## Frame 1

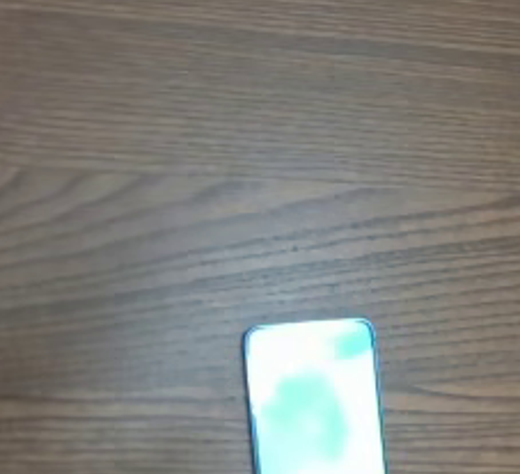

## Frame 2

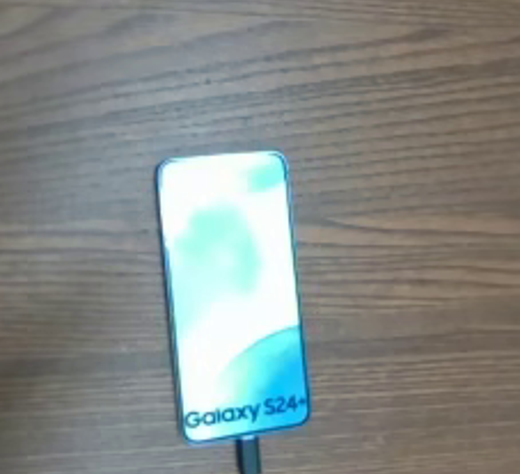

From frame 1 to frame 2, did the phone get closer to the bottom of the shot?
No

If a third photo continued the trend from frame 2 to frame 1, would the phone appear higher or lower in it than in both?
Lower

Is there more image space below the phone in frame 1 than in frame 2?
No

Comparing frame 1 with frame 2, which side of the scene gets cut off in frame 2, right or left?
Left

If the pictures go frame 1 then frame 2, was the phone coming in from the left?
No

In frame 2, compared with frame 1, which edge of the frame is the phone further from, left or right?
Right

